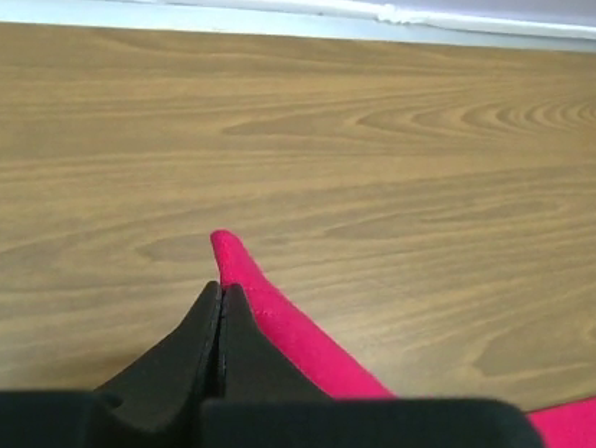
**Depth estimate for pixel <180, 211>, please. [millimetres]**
Somewhere near 312 mm.

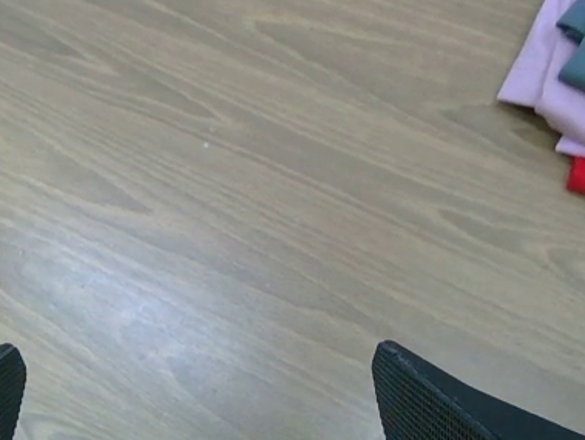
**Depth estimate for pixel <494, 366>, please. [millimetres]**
Somewhere near 307 mm.

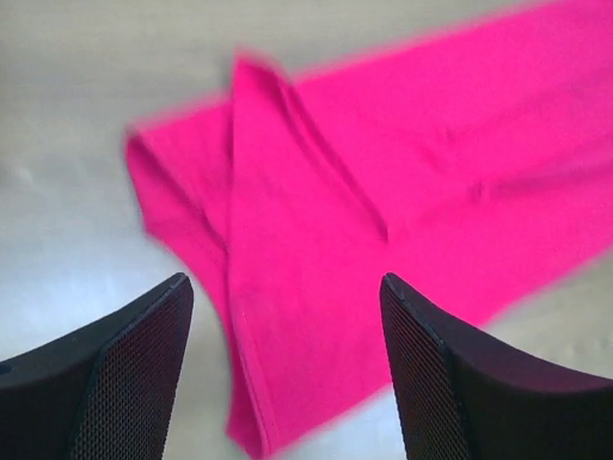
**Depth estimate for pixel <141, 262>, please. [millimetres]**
Somewhere near 305 mm.

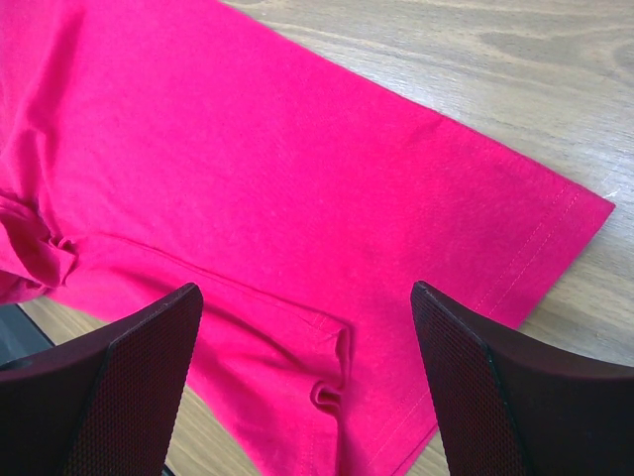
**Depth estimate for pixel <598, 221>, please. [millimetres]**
Somewhere near 173 mm.

